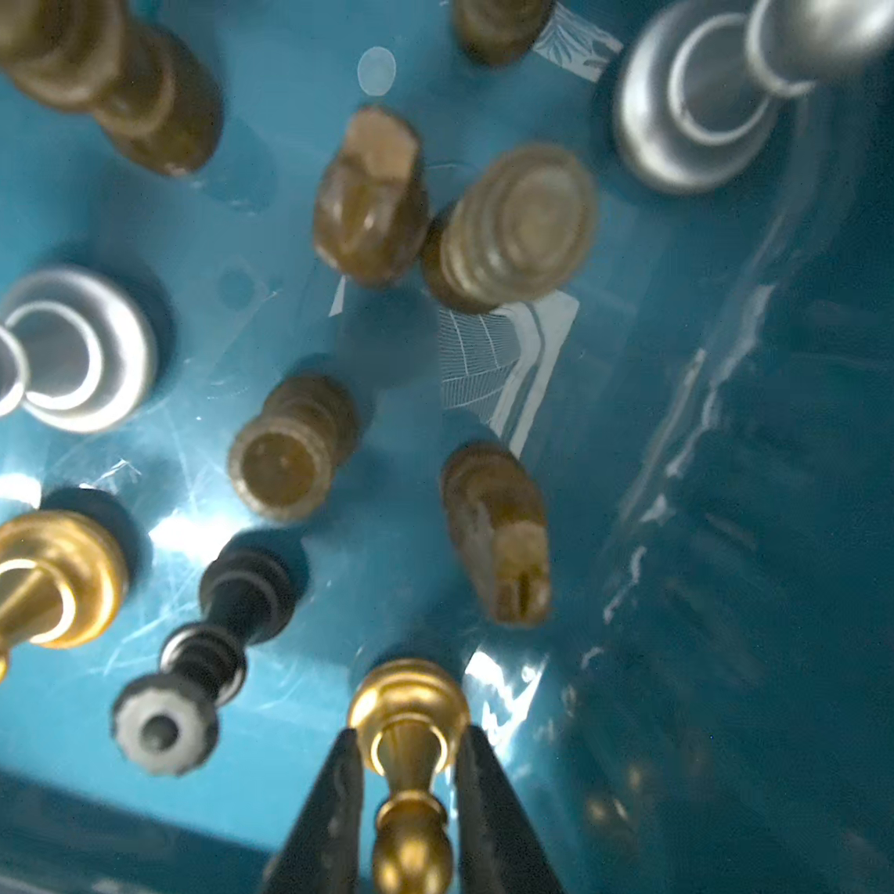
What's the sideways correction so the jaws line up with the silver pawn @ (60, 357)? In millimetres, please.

54 millimetres to the left.

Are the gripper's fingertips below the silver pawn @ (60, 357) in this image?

Yes.

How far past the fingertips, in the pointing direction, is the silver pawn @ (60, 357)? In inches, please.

0.5 inches.

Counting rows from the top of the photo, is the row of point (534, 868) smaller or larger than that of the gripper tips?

Larger.

